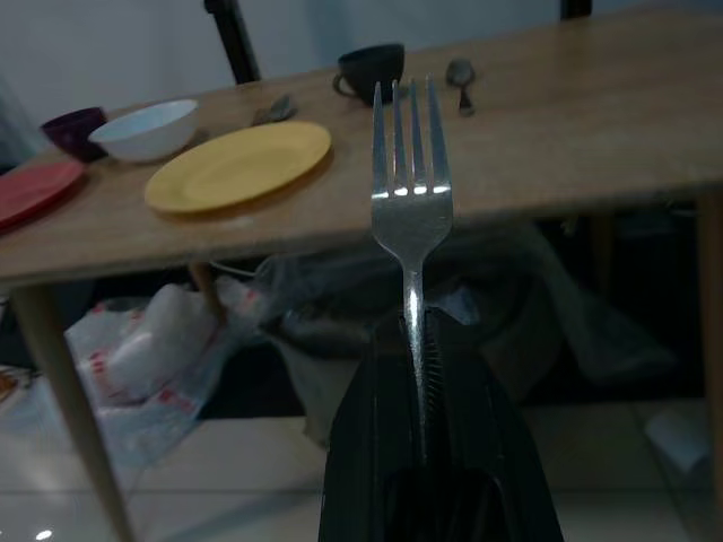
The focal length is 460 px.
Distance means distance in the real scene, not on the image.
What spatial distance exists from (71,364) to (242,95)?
540 millimetres

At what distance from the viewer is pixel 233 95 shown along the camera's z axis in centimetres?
86.6

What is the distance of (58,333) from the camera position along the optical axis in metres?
0.630

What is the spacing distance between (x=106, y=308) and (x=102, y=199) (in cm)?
78.0

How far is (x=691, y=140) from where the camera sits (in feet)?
1.188

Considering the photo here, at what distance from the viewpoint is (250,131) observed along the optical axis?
0.579 meters

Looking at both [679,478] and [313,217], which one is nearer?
[313,217]

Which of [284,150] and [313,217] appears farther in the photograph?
[284,150]

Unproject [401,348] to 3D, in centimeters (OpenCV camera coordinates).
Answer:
(0.8, 1.6, 8.7)

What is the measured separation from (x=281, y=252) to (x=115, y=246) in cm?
17.5

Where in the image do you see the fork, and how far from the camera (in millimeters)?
(412, 192), 122 millimeters

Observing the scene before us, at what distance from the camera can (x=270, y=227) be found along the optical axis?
1.277 feet

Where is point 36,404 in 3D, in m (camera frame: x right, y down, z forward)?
(-0.754, 0.329, 1.049)

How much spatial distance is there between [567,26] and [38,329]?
37.99 inches

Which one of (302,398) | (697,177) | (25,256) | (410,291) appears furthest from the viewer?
(302,398)

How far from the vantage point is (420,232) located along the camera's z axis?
0.377 feet

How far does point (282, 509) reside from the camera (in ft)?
2.804

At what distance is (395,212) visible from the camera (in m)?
0.119
